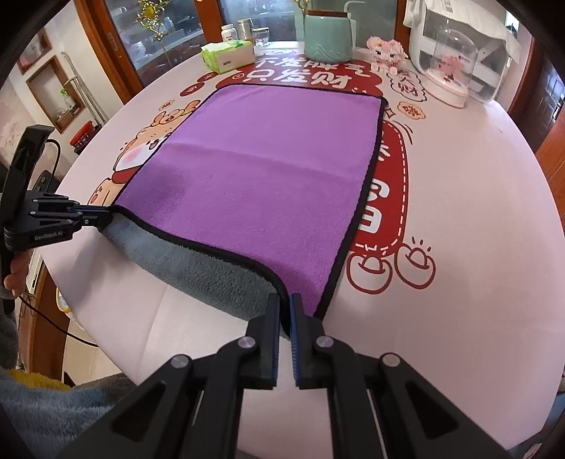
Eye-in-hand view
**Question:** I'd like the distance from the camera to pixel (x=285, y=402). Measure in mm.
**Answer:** approximately 130 mm

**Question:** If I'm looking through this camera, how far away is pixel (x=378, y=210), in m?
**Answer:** approximately 0.187 m

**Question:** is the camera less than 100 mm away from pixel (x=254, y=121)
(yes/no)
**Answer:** no

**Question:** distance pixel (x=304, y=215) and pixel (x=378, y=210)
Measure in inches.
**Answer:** approximately 2.8 in

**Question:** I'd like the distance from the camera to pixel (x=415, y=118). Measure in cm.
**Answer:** approximately 24.8 cm

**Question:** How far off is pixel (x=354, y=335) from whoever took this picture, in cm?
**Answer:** approximately 14.7 cm

